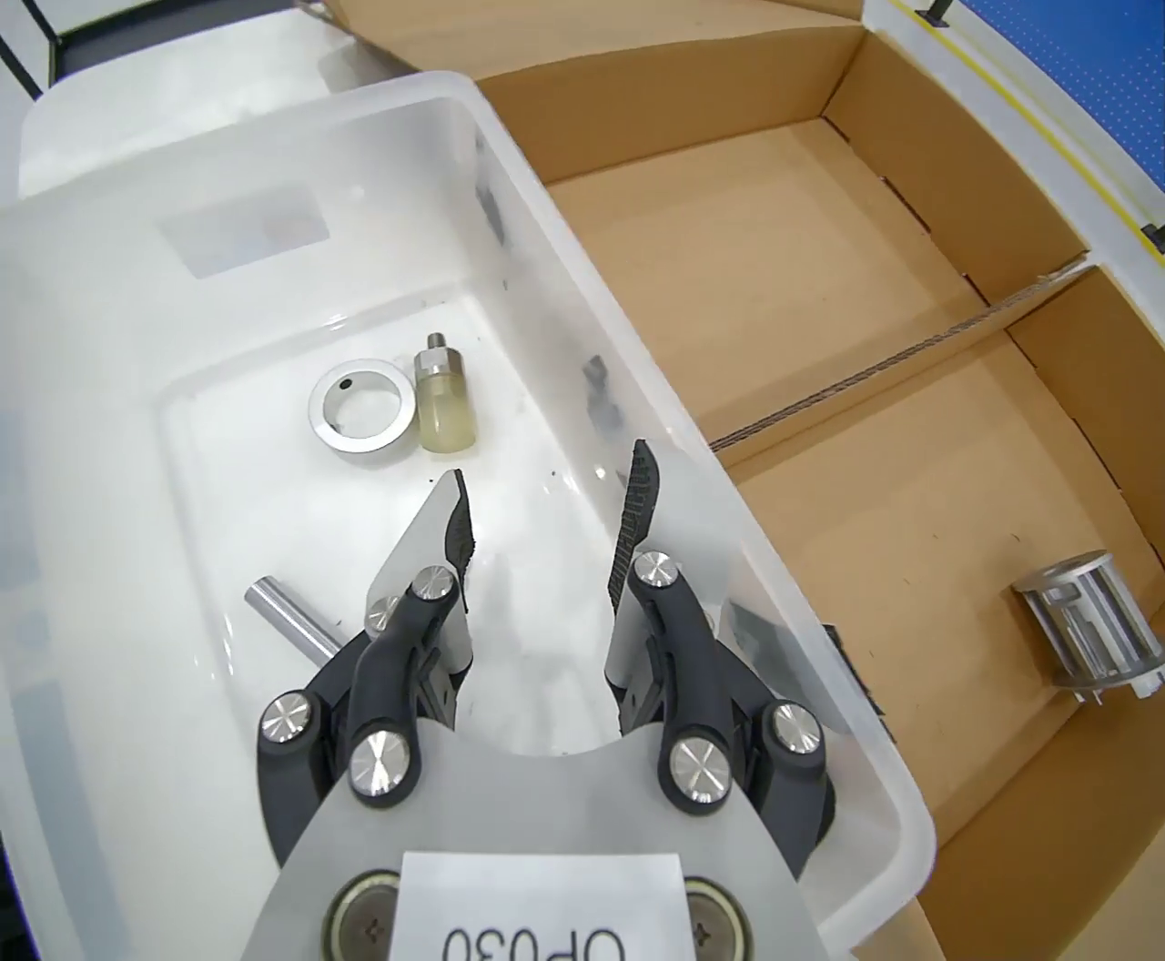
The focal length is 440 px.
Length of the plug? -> 6.0 cm
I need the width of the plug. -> 2.2 cm
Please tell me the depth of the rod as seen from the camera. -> 17.9 cm
